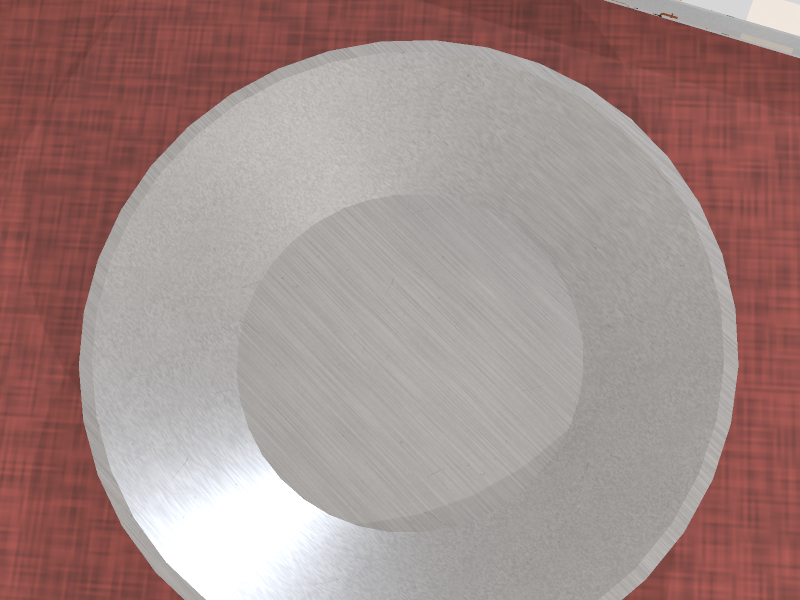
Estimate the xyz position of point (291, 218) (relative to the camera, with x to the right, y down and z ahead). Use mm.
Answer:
(-26, -19, 307)

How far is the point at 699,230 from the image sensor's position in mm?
281

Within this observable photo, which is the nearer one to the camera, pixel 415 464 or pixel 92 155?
pixel 415 464

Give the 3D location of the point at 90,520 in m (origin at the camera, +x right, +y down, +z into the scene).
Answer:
(-0.072, 0.051, 0.297)

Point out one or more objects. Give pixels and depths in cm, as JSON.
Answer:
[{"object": "plate", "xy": [409, 339], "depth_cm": 29.8}]

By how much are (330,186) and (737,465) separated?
11.4 cm

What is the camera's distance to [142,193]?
29.6cm

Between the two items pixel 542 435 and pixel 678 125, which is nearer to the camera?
pixel 542 435

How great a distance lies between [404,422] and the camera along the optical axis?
0.293 metres

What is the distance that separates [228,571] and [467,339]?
7.5cm

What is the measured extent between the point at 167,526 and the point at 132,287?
0.182ft

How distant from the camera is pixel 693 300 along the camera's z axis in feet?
0.919

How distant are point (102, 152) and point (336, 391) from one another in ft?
0.289

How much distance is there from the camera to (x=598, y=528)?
0.892ft

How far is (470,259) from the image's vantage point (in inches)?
11.91

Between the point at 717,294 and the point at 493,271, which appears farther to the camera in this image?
the point at 493,271

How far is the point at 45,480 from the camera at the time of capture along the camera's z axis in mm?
301

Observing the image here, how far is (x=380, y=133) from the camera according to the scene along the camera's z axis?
306mm
